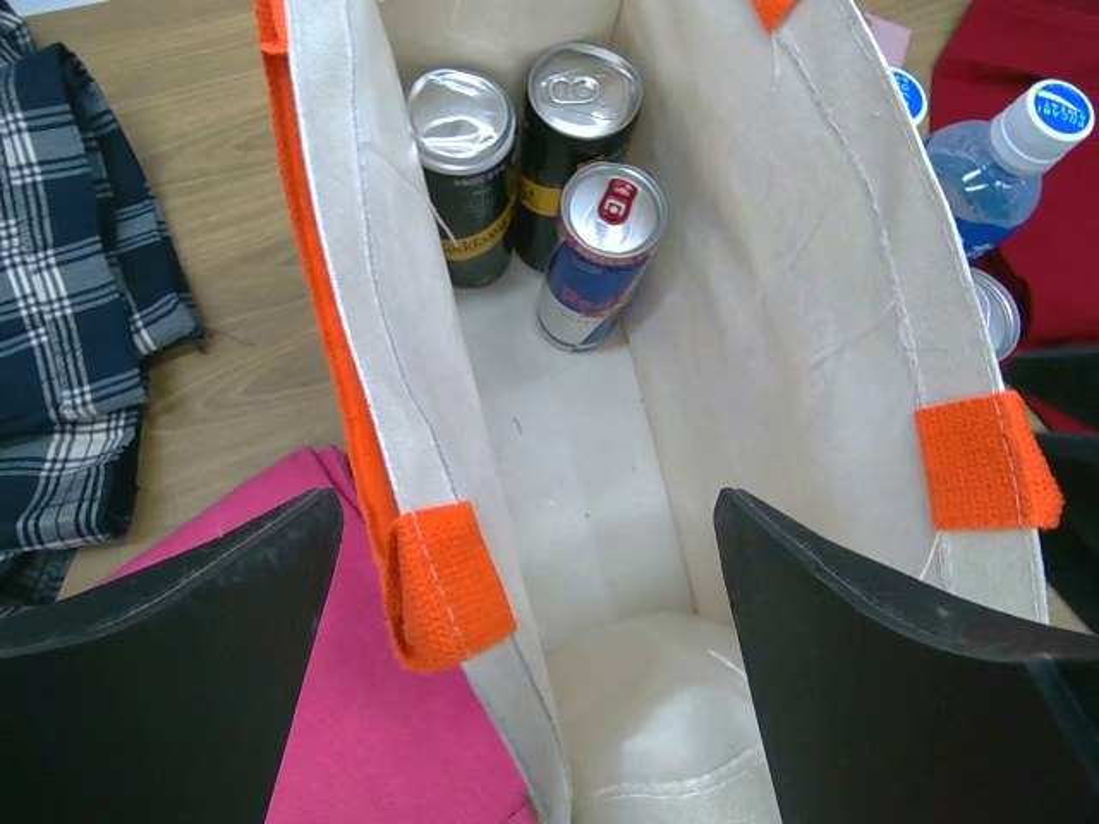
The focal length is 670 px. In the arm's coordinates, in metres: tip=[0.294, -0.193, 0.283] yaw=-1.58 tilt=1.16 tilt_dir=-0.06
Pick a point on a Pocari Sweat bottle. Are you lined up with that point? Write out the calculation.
Pocari Sweat bottle: at (989, 163)
Spot straight below the gripper: (510, 539)
Offset right in the image ≈ 0.208 m
Offset up in the image ≈ 0.166 m
Image right, in the arm's axes = (cos(yaw), sin(yaw)) = (cos(-1.58), sin(-1.58)) = (-0.009, -1.000)
Image up, in the arm's axes = (-sin(yaw), cos(yaw)) = (1.000, -0.009)
Move = offset right × image right + offset up × image up = 0.208 × (-0.009, -1.000) + 0.166 × (1.000, -0.009) = (0.164, -0.209) m
New position = tip + move = (0.294, -0.193) + (0.164, -0.209) = (0.458, -0.402) m
Length of the move = √(0.164² + (-0.209)²) = 0.266 m
Lined up (within 0.02 m)? 0.266 ≥ 0.02, so no
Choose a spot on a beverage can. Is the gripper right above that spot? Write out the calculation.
Beverage can: at (459, 112)
Spot straight below the gripper: (510, 539)
Offset right in the image ≈ -0.025 m
Offset up in the image ≈ 0.198 m
Image right, in the arm's axes = (cos(yaw), sin(yaw)) = (cos(-1.58), sin(-1.58)) = (-0.009, -1.000)
Image up, in the arm's axes = (-sin(yaw), cos(yaw)) = (1.000, -0.009)
Move = offset right × image right + offset up × image up = -0.025 × (-0.009, -1.000) + 0.198 × (1.000, -0.009) = (0.198, 0.023) m
New position = tip + move = (0.294, -0.193) + (0.198, 0.023) = (0.492, -0.170) m
Length of the move = √(0.198² + 0.023²) = 0.199 m
Lined up (within 0.02 m)? 0.199 ≥ 0.02, so no
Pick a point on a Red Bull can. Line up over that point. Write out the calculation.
Red Bull can: at (612, 218)
Spot straight below the gripper: (510, 539)
Offset right in the image ≈ 0.049 m
Offset up in the image ≈ 0.158 m
Image right, in the arm's axes = (cos(yaw), sin(yaw)) = (cos(-1.58), sin(-1.58)) = (-0.009, -1.000)
Image up, in the arm's axes = (-sin(yaw), cos(yaw)) = (1.000, -0.009)
Move = offset right × image right + offset up × image up = 0.049 × (-0.009, -1.000) + 0.158 × (1.000, -0.009) = (0.158, -0.050) m
New position = tip + move = (0.294, -0.193) + (0.158, -0.050) = (0.452, -0.243) m
Length of the move = √(0.158² + (-0.050)²) = 0.166 m
Already lined up (within 0.02 m)? 0.166 ≥ 0.02, so no
